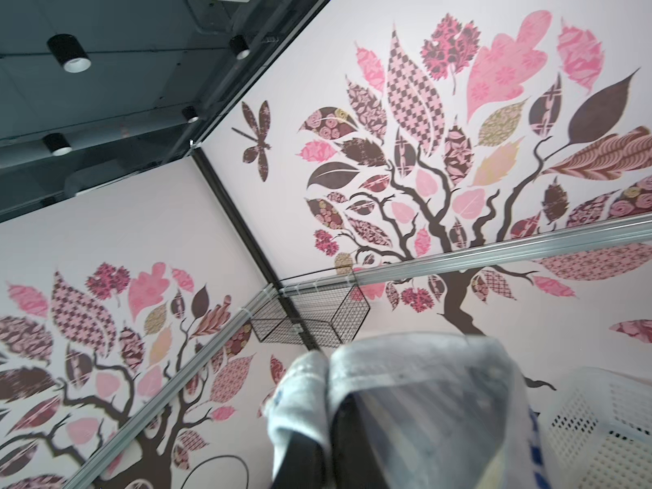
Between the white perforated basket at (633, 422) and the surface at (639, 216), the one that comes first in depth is the surface at (639, 216).
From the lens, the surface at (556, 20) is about 35.3 cm away.
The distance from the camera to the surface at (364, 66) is 50.3 cm.
